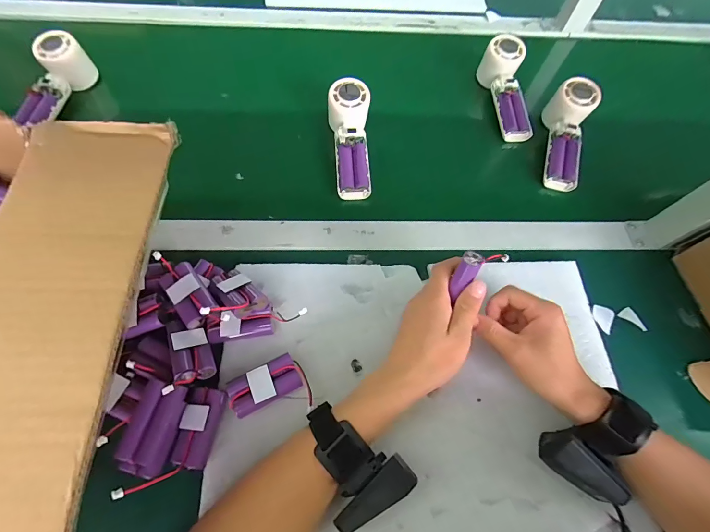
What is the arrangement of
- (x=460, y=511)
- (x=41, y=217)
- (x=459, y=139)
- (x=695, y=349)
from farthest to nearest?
(x=459, y=139) → (x=695, y=349) → (x=460, y=511) → (x=41, y=217)

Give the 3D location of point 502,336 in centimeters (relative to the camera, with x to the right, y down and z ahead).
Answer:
(13.5, 6.5, 32.0)

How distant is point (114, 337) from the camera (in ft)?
0.661

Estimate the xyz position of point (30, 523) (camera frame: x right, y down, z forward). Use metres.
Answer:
(-0.155, 0.123, 0.160)

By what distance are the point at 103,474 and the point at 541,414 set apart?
396mm

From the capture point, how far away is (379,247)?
42.2cm

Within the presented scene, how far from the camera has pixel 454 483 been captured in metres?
0.316

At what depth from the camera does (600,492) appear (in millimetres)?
295

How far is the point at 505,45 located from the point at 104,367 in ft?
2.061

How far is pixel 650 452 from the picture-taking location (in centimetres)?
29.8

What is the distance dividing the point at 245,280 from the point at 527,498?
13.21 inches

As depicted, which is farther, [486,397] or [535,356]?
[486,397]

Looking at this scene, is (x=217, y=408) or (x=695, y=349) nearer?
(x=217, y=408)

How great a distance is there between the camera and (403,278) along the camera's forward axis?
0.395m

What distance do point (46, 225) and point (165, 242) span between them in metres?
0.161

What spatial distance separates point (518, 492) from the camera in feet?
1.029

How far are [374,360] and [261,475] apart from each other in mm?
145

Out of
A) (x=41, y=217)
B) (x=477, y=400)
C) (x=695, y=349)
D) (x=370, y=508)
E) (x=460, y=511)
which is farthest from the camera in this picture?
(x=695, y=349)

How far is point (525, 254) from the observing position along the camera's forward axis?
0.435 m

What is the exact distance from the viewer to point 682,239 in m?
0.433

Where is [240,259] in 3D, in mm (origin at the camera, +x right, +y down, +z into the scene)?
(-133, -7, 397)

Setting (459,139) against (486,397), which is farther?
(459,139)

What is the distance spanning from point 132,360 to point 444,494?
320 millimetres
